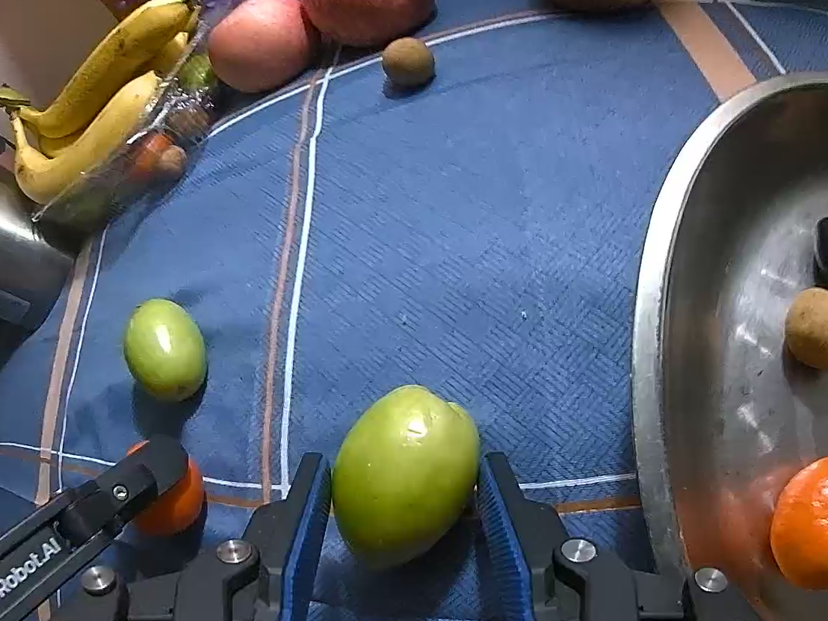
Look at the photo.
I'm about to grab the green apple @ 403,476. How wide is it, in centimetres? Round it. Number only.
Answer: 4
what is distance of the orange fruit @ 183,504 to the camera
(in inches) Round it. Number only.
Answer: 6
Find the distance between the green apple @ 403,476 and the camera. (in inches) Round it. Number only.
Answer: 4
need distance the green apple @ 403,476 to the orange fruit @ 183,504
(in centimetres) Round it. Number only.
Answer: 10
